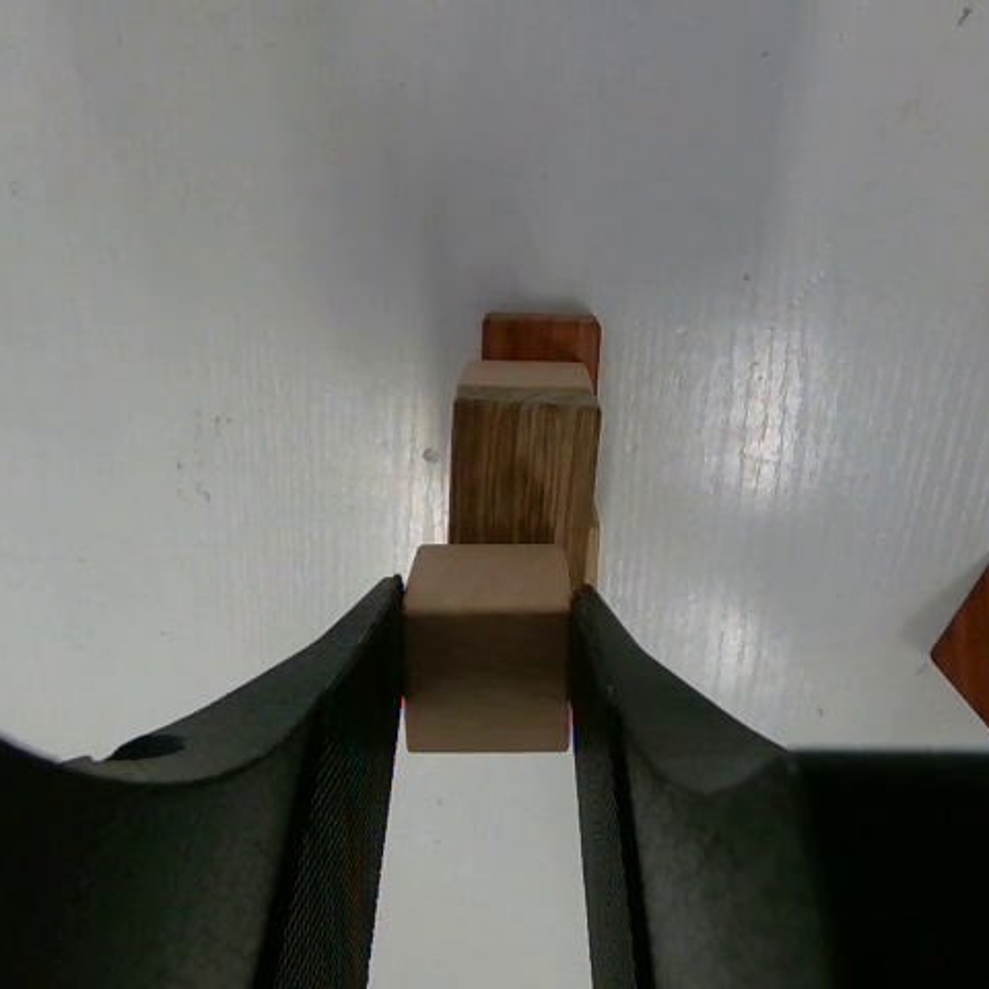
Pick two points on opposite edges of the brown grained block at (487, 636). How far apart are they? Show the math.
Physical span ≈ 3.7 cm
Edge pixels: (487, 547), (487, 751)
Span in the image = 751 − 547 = 204 px
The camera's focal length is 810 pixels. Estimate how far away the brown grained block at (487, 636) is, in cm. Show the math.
Distance from the camera = focal length × physical span ÷ span in the image = 810 × 3.7 ÷ 204 = 14.7 cm
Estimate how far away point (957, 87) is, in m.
0.190
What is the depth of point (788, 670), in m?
0.248
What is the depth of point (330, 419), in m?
0.223
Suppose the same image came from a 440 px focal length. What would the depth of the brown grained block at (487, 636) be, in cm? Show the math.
Distance from the camera = focal length × physical span ÷ span in the image = 440 × 3.7 ÷ 204 = 8.0 cm
